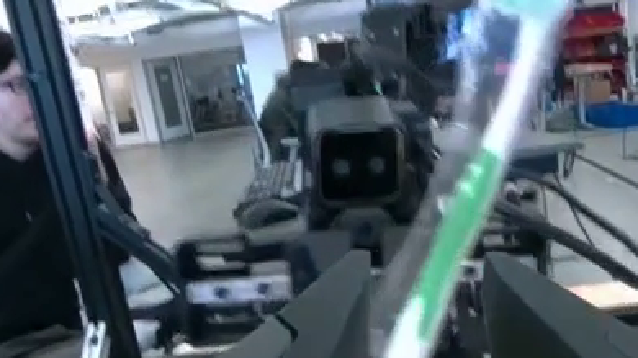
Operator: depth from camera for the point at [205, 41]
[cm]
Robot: The depth is 483.1 centimetres.
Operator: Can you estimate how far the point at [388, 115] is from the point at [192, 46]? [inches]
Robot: Around 191.3 inches.
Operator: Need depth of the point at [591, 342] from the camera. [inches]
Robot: 2.5 inches from the camera.
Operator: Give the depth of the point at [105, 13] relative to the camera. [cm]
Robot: 477.1 centimetres, roughly.
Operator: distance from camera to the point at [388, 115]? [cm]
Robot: It's about 25.5 centimetres away.
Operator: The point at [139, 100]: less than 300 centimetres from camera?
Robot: Nope
